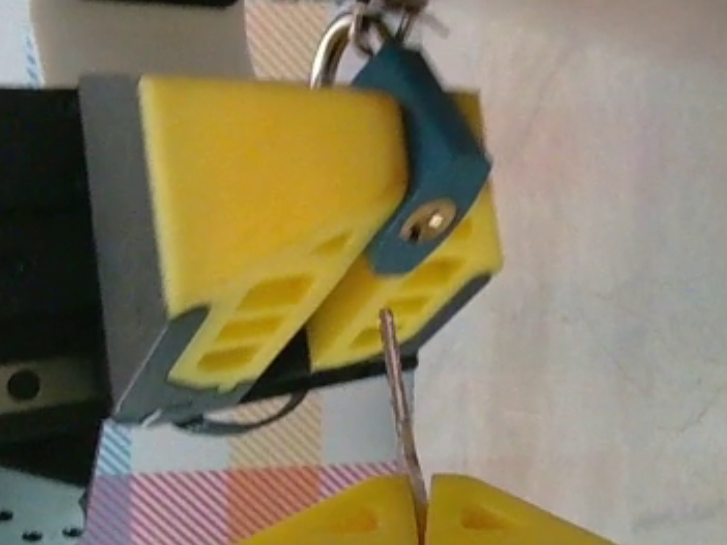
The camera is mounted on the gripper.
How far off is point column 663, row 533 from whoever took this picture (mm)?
Around 278 mm.
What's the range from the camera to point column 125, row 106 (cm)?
Approximately 11.9 cm.
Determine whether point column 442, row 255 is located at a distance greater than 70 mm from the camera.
yes
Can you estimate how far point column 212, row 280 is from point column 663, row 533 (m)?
Estimated: 0.226 m.
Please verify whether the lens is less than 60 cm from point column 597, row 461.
yes
